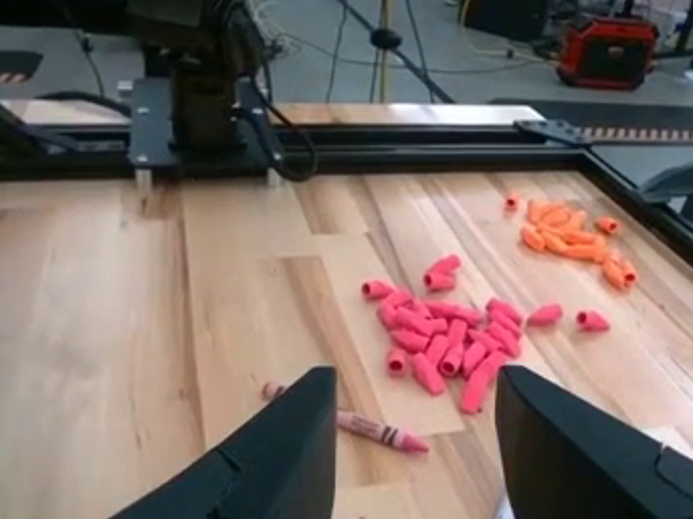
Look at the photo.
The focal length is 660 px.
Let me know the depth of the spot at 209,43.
19.6 inches
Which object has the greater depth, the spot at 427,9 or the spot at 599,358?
The spot at 427,9
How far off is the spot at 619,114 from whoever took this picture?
131.3 inches
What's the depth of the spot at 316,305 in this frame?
16.6 inches
